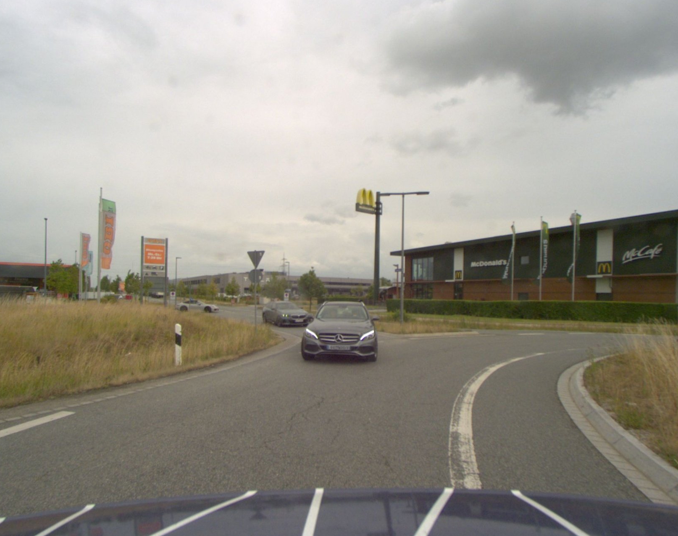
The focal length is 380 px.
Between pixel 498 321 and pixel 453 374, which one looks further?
pixel 498 321

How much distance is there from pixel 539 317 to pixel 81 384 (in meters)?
33.3

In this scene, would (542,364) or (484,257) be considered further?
(484,257)

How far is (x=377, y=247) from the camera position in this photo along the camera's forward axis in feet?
223

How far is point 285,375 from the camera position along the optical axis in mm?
8108

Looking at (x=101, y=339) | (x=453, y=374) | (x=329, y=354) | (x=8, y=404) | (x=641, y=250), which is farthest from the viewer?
(x=641, y=250)

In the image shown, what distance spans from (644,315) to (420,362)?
2820 centimetres

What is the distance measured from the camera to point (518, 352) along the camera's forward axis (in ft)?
40.2

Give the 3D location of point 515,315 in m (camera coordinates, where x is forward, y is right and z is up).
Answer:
(32.65, 14.63, -4.09)

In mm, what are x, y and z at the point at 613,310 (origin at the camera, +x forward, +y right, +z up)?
(30069, 20759, -3360)

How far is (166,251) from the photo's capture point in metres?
36.4

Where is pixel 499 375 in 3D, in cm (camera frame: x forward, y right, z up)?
(849, 353, -239)

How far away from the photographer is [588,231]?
40.9m

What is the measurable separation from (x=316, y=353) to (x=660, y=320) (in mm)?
31578

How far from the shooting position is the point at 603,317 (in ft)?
99.1

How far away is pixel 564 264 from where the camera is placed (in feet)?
141

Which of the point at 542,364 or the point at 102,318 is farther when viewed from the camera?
the point at 102,318

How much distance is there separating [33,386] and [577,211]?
4250 centimetres

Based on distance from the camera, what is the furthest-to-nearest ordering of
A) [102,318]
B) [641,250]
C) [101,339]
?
[641,250] → [102,318] → [101,339]

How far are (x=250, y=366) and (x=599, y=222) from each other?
4063 cm

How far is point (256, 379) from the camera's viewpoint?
764 cm

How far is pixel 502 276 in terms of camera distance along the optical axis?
4964cm

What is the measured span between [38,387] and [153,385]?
186cm
